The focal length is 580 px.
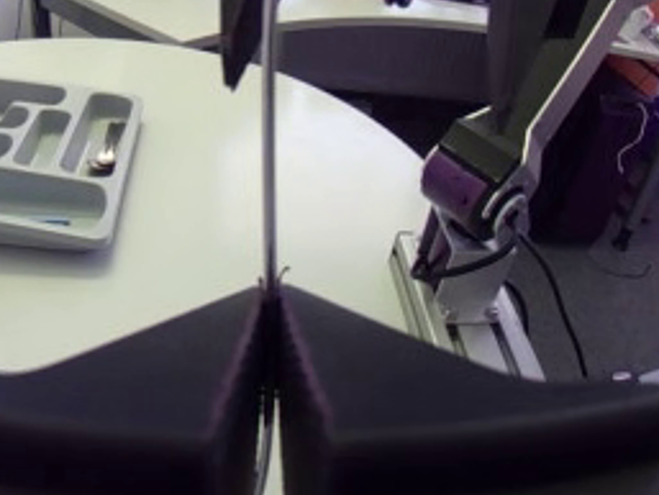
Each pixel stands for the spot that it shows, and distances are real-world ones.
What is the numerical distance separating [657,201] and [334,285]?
2.225 meters

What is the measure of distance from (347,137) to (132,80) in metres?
0.330

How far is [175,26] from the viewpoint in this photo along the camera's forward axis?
994mm

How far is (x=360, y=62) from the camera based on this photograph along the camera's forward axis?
2.362 m

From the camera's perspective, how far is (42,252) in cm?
49.5

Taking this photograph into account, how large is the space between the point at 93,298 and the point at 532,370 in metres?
0.365

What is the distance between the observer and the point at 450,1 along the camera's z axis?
1.464 m

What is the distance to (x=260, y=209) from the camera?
60.6 cm

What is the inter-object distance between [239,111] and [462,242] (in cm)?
42.7

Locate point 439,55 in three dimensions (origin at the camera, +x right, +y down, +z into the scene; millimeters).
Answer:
(494, -821, 2406)

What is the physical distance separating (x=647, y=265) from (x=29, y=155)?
1.976 m

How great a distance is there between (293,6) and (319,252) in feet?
2.705

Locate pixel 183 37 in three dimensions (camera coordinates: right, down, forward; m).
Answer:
(-0.260, -0.372, 0.964)

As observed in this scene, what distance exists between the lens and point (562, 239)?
6.157ft

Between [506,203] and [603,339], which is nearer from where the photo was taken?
[506,203]

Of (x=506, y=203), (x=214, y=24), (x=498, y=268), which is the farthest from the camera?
(x=214, y=24)

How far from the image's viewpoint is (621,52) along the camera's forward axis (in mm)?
1442

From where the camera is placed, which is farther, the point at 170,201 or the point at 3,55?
the point at 3,55

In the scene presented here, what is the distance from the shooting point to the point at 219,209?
0.594 m

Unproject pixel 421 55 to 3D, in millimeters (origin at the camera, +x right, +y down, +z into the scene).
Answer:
(411, -817, 2395)

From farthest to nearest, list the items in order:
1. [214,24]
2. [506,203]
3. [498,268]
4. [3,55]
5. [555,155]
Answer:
[555,155]
[214,24]
[3,55]
[498,268]
[506,203]

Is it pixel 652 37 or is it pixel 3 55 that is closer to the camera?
pixel 3 55

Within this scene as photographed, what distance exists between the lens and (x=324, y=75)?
236.0cm
